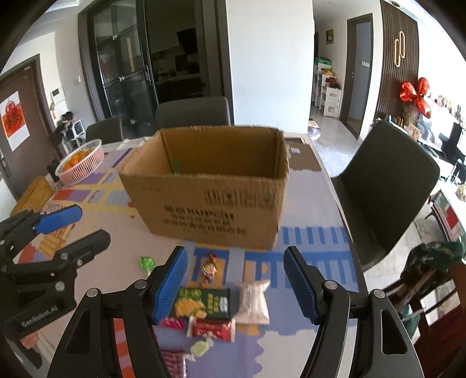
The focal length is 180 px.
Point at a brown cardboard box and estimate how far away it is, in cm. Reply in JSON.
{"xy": [227, 192], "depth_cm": 20.3}
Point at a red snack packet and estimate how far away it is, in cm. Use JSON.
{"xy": [224, 331], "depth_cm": 18.7}
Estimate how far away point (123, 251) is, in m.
0.297
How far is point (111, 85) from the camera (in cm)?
124.8
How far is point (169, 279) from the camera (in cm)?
8.4
